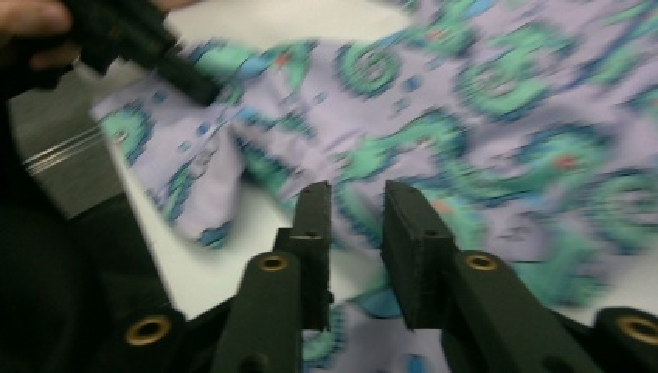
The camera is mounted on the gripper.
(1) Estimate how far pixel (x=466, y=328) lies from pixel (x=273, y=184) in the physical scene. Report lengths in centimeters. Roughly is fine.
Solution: 14 centimeters
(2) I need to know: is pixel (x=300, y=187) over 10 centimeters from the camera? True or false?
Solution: true
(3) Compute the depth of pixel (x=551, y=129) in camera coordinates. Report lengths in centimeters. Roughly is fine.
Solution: 20 centimeters
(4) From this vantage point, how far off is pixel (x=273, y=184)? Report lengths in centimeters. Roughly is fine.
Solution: 19 centimeters
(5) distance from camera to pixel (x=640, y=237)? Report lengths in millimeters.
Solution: 158 millimeters
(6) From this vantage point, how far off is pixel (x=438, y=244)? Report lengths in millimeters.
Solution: 74 millimeters
